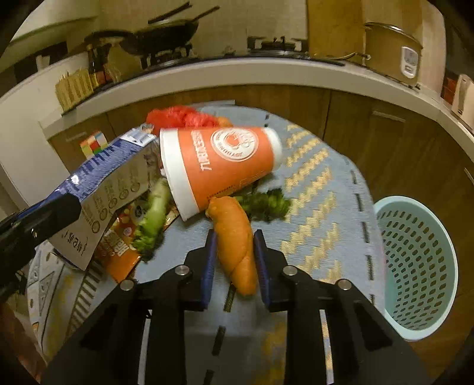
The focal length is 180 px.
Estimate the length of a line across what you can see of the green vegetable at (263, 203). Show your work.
Real size ≈ 2.9 cm
Edges: (261, 192), (266, 220)
Apparent size = √((266 - 261)² + (220 - 192)²) = 28 px
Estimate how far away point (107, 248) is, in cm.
16.3
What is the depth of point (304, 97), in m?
0.360
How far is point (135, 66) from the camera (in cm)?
71.1
